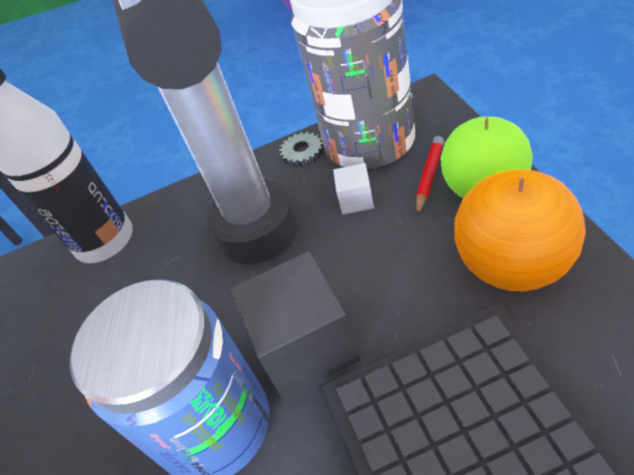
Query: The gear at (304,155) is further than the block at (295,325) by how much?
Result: The gear at (304,155) sits 17.5 cm further back.
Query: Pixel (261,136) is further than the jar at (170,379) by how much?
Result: Pixel (261,136) sits 149.3 cm further back.
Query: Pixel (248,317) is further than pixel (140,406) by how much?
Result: Pixel (248,317) sits 8.4 cm further back.
